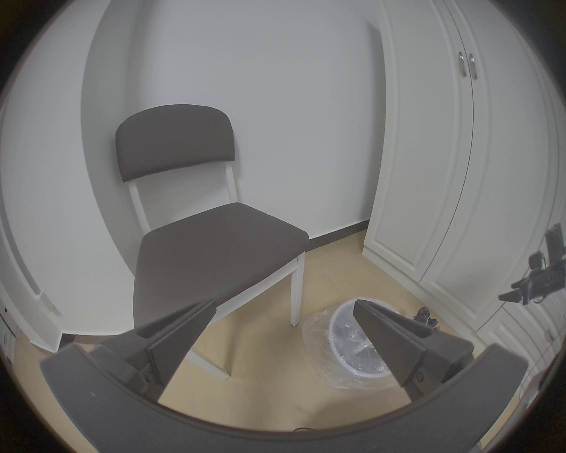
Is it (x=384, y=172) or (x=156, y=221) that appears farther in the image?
(x=384, y=172)

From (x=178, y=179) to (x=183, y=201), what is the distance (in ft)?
0.295

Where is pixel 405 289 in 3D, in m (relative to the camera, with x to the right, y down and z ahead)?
(0.672, 0.341, 0.656)

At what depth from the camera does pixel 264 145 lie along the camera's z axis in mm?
590

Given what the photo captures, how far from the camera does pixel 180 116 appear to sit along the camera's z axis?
1.140 feet

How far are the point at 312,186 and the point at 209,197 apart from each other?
51.1 cm

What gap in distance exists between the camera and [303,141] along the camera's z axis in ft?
2.151

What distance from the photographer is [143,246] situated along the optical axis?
31.8 centimetres

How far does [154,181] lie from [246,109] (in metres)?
0.443

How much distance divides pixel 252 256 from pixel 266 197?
455 mm

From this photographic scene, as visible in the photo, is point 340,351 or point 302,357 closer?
point 340,351

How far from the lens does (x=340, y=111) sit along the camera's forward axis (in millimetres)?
651

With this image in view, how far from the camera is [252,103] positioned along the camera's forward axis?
0.489 metres

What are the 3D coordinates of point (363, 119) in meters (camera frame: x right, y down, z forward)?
(0.479, -0.647, 0.729)

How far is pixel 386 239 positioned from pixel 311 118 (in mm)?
732

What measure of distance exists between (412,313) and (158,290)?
948mm

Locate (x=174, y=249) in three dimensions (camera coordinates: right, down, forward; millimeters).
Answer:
(-253, 53, 309)

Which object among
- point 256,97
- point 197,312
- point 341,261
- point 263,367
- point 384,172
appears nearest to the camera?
point 197,312

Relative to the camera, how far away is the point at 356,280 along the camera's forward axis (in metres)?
0.759

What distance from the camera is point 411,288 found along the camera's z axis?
62.7 cm

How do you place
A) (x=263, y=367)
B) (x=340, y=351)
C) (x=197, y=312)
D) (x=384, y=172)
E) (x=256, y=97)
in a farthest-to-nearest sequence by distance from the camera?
(x=384, y=172), (x=256, y=97), (x=263, y=367), (x=340, y=351), (x=197, y=312)

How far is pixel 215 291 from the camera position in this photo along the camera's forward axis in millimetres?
220

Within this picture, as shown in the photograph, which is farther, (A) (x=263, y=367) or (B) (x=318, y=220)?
(B) (x=318, y=220)
